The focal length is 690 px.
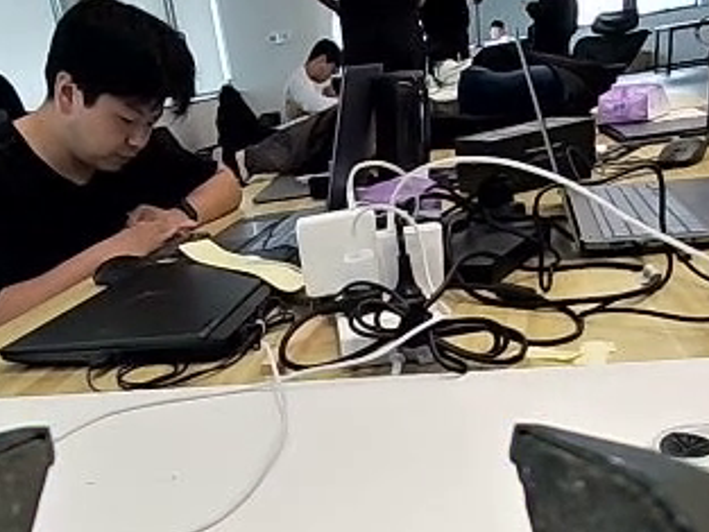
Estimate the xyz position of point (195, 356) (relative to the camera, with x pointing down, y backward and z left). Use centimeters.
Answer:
(8.3, -62.8, 14.8)

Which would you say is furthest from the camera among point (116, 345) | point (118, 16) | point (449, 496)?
point (118, 16)

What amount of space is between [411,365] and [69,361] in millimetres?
346

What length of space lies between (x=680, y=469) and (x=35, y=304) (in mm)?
1049

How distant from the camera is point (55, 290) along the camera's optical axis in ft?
3.240

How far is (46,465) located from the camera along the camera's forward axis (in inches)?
3.62

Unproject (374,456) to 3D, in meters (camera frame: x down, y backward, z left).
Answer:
(0.115, -0.409, -0.013)

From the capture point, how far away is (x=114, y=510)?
38.2 cm

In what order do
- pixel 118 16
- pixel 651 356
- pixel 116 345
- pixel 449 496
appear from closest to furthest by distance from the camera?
pixel 449 496 → pixel 651 356 → pixel 116 345 → pixel 118 16

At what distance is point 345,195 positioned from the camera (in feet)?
3.331

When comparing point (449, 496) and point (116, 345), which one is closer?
point (449, 496)

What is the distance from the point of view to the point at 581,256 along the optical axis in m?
0.775

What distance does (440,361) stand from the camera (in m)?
0.509

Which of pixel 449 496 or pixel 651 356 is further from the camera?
pixel 651 356

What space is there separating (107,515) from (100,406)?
171 millimetres

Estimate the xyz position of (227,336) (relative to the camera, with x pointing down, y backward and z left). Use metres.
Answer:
(0.064, -0.626, 0.117)

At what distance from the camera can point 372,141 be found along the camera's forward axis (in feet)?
3.798

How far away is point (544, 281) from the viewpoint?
2.348 feet

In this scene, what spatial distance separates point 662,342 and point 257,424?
310mm

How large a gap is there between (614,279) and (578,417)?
0.300 meters

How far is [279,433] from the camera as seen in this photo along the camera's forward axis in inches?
17.84

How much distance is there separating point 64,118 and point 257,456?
79.4 centimetres

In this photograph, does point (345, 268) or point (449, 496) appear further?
point (345, 268)
